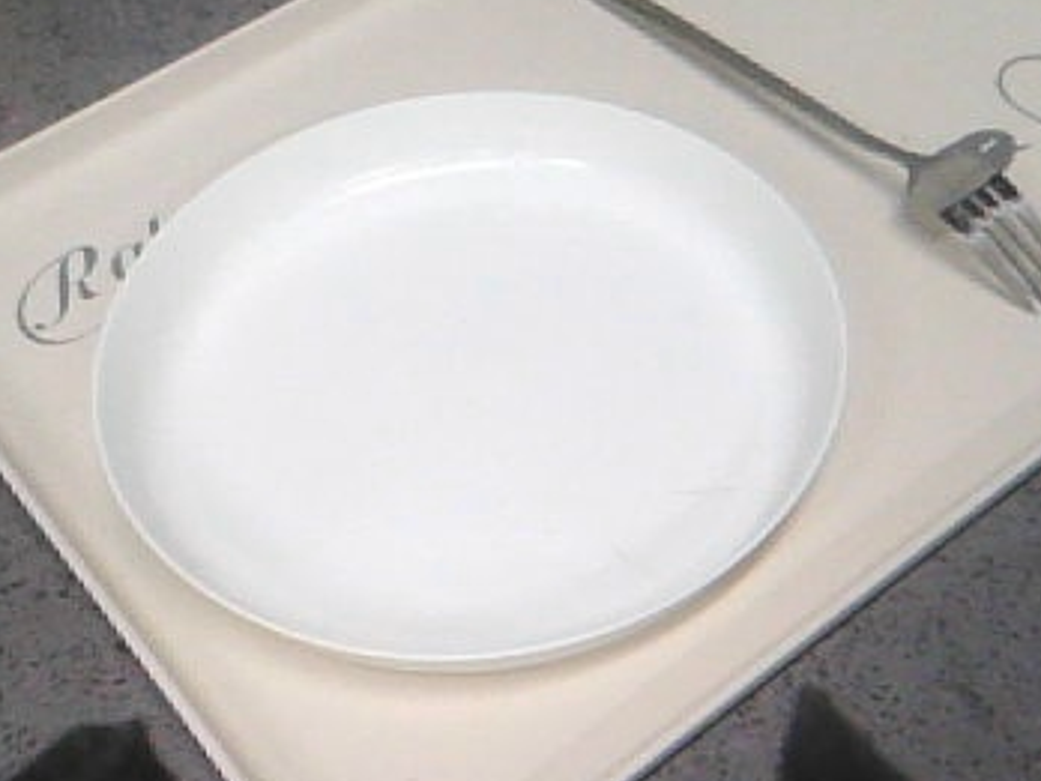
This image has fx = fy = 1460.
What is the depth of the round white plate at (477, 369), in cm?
35.9
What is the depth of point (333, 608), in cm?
33.7
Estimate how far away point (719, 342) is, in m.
0.376
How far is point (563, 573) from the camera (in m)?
0.338
